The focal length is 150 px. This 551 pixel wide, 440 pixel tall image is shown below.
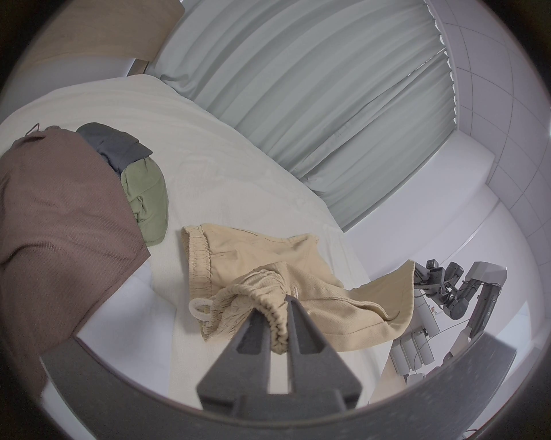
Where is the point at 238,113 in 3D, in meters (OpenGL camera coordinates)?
(-0.255, 0.748, -0.887)

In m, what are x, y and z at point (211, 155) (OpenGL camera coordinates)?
(-0.210, 0.216, -0.446)

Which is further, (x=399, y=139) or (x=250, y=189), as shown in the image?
(x=399, y=139)

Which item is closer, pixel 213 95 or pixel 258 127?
pixel 213 95

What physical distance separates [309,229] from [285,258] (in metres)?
0.381

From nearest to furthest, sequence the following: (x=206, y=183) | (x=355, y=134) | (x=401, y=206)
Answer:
(x=206, y=183)
(x=355, y=134)
(x=401, y=206)

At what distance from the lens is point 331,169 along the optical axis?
137.7 centimetres

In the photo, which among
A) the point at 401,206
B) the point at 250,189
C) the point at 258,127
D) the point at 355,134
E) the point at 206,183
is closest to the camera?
the point at 206,183

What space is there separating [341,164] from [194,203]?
1.451 m

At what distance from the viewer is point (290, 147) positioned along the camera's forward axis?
3.901ft

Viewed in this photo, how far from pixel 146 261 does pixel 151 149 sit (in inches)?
10.58

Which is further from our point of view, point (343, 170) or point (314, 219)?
point (343, 170)

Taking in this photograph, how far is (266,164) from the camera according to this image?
90.3 cm

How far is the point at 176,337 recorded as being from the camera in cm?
12.2

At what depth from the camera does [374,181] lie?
5.262ft

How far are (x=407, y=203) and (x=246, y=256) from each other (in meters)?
2.374

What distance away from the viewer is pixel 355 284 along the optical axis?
0.635 metres

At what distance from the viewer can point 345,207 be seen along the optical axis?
1.855m

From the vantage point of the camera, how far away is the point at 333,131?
3.655ft

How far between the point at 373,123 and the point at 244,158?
1.254 m

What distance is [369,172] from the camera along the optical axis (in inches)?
58.83

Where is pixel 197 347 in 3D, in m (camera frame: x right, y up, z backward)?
(-0.093, -0.151, -0.130)

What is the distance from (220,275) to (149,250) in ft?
0.343
